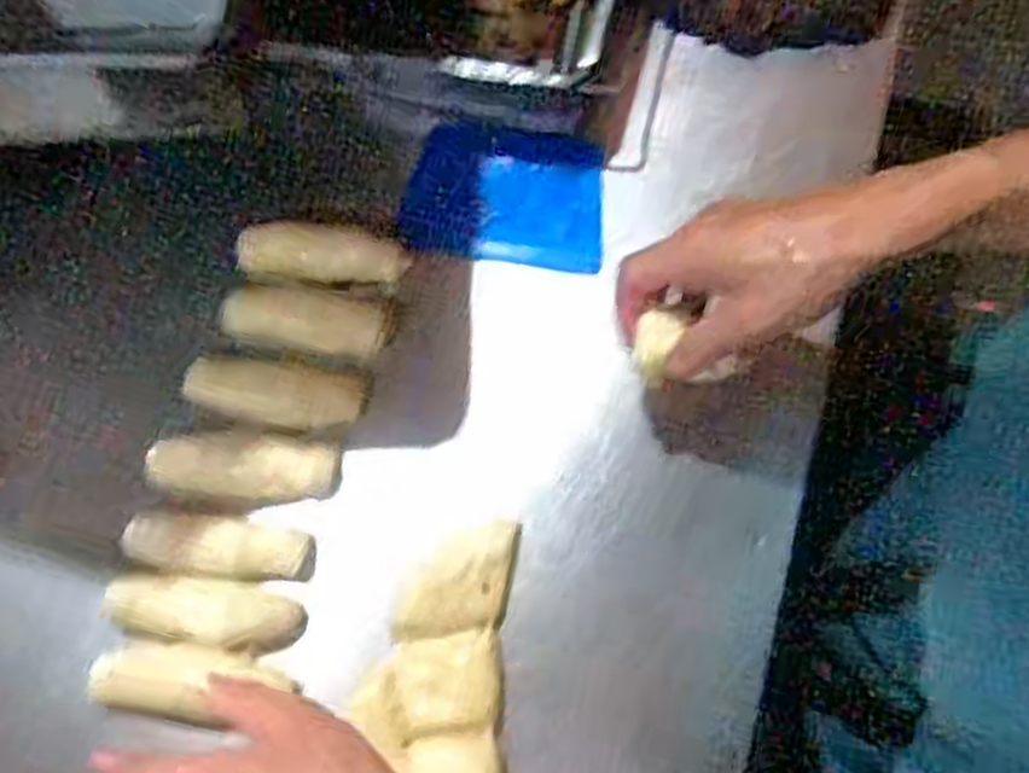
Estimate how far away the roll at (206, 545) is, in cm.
52.7
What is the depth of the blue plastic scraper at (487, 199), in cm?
58.4
